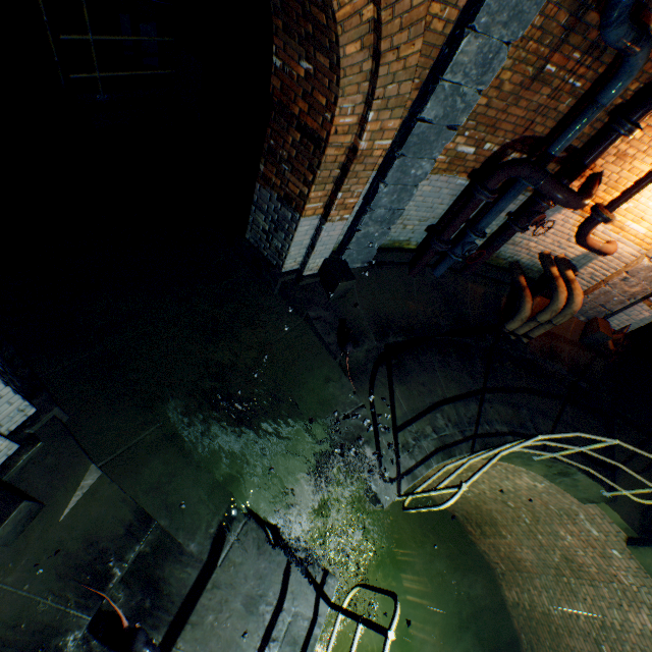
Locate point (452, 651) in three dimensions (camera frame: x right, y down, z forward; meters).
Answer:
(4.01, 10.29, 10.30)

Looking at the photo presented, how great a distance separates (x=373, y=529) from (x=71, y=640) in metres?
13.3

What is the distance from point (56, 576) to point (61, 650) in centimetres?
52

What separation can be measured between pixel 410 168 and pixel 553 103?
6.39 feet

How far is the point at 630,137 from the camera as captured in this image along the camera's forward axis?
4.04m

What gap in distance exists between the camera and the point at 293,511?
4.06 metres

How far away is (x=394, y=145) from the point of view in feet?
12.1

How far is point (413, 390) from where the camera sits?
5.19m

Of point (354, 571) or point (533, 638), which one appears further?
point (354, 571)

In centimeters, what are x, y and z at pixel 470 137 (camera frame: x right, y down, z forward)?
(182, -238, 411)

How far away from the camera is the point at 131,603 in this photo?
2.93 metres

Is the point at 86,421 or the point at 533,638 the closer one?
the point at 86,421

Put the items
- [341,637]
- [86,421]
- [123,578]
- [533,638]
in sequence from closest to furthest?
[123,578], [86,421], [533,638], [341,637]

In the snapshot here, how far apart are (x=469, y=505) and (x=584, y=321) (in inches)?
219

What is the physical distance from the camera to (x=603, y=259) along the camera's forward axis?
6.16 meters

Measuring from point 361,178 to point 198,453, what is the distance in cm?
379

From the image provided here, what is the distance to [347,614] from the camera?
3.06 meters

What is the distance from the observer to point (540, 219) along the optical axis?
511 cm

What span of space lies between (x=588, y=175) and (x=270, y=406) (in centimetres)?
575

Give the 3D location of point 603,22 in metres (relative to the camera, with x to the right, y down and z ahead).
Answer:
(2.51, -2.75, 2.95)

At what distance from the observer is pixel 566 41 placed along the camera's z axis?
3387 mm

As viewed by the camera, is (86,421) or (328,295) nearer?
(86,421)

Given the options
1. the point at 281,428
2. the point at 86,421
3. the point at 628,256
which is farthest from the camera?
the point at 628,256
